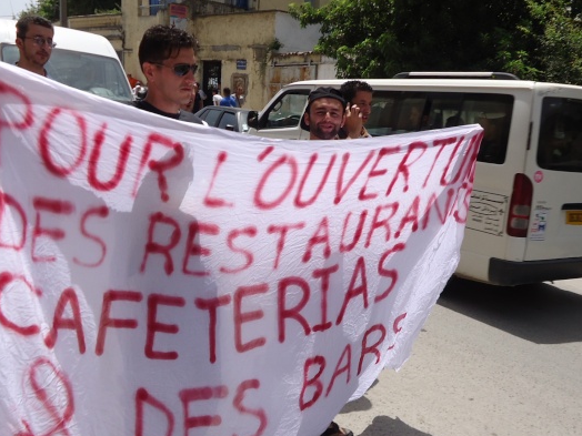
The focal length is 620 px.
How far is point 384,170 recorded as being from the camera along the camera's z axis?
3129mm

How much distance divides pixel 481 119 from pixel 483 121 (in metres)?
0.04

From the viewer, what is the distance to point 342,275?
2.91 m

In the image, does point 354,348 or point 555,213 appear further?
point 555,213

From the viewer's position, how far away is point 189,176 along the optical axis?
2.36 m

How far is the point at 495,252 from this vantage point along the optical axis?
17.6 ft

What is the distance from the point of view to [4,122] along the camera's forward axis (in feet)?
6.90

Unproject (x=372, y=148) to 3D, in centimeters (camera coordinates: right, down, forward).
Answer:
(40, -34, 306)

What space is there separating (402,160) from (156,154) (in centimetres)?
143

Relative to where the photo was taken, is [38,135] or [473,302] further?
[473,302]

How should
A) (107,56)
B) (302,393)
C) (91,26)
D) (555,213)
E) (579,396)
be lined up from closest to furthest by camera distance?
1. (302,393)
2. (579,396)
3. (555,213)
4. (107,56)
5. (91,26)

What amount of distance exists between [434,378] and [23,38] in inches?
138

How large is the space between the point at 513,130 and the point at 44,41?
3.67 m

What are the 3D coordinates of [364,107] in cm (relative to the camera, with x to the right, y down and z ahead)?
(55, -82, 462)

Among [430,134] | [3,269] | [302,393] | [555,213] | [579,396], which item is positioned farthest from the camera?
[555,213]

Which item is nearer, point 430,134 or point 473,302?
point 430,134

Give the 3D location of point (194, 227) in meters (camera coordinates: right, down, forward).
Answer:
(-0.37, 0.04, 2.38)

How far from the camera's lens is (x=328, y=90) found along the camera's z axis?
3808 mm

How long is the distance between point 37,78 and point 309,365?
1.59 meters

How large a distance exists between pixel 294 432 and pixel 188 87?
1.55 metres

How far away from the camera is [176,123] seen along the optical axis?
2.29 meters

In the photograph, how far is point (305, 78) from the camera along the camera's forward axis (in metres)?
19.9

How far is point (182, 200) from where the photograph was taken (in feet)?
7.76
